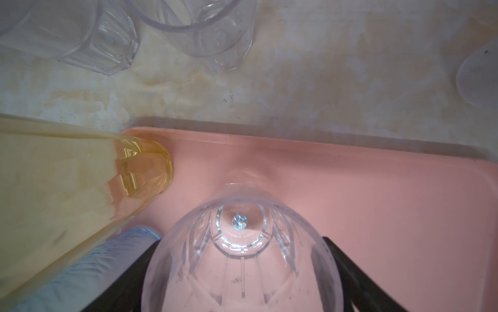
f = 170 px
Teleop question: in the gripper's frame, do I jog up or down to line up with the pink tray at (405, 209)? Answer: Down.
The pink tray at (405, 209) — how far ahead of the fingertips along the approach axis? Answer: 6.0 cm.
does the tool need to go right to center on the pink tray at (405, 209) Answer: Yes.
